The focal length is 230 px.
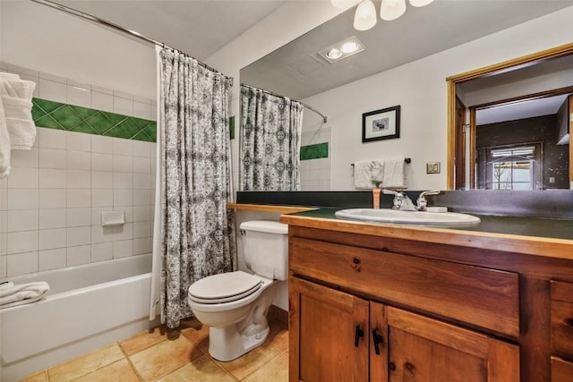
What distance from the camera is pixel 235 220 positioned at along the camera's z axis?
2010 millimetres

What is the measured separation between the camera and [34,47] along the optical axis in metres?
1.69

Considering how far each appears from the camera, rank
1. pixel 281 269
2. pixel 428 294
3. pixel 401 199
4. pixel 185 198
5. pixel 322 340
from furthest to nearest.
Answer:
pixel 185 198 → pixel 281 269 → pixel 401 199 → pixel 322 340 → pixel 428 294

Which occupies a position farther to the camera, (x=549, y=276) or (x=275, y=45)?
(x=275, y=45)

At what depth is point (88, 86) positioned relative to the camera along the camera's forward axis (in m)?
1.90

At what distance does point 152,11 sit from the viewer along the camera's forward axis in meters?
1.74

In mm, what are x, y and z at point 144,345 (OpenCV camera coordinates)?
(-872, 951, 1441)

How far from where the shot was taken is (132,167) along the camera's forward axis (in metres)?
2.12

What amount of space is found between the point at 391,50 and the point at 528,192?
3.07 ft

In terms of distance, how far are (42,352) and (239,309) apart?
3.44ft

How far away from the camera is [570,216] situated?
86 cm

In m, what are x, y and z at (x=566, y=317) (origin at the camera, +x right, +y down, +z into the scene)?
(0.61, 0.27, 0.51)

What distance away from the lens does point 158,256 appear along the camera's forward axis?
1.57 m

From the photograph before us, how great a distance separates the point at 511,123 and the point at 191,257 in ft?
6.45

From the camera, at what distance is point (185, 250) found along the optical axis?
1.65 m

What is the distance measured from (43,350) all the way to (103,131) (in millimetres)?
1543

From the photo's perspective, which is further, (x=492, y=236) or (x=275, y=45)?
(x=275, y=45)

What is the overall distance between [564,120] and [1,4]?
3.19 meters

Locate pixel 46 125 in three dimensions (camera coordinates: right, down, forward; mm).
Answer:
(-1760, -479, 1719)

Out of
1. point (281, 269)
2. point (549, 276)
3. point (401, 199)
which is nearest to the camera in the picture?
point (549, 276)

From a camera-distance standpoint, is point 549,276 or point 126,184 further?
point 126,184

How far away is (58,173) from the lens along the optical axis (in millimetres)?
1764

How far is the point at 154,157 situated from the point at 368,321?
7.44 ft
